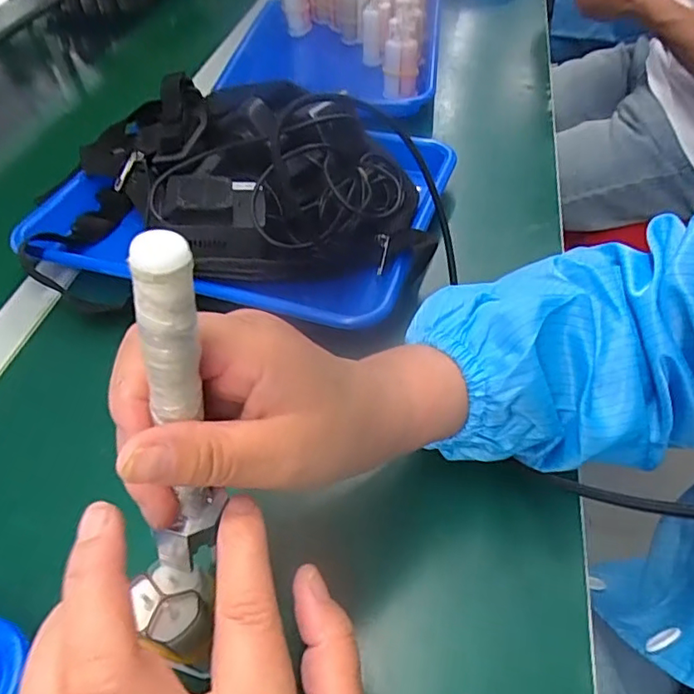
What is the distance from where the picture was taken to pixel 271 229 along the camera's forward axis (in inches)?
17.76

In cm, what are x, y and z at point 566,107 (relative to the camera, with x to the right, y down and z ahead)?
(40.4, -44.0, 102.8)

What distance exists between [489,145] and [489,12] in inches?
16.30

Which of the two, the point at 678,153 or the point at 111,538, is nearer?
the point at 111,538

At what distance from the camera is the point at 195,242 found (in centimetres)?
42.2

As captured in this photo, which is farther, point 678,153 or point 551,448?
point 678,153

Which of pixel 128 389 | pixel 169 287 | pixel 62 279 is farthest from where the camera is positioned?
pixel 62 279

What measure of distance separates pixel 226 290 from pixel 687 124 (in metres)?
0.769

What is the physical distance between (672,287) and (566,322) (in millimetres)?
57

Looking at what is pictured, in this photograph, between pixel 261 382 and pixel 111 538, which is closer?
pixel 111 538

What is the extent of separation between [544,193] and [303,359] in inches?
15.32

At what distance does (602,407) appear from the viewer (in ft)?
0.950

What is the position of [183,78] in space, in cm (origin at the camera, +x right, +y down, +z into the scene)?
(-13.6, -22.3, 46.5)

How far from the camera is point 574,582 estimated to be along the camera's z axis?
28.7cm

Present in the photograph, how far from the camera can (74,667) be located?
0.479ft

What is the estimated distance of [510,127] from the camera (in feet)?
2.004

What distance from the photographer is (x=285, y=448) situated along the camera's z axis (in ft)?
0.655

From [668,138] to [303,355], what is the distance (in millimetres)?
853

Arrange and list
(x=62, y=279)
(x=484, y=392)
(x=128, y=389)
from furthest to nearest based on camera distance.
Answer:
(x=62, y=279), (x=484, y=392), (x=128, y=389)

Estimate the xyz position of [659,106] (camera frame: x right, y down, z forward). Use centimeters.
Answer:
(47.1, -36.2, 84.2)

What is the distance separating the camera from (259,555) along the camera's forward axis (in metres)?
0.187

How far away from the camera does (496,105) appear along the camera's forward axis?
64.7 centimetres

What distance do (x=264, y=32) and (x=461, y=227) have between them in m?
0.468
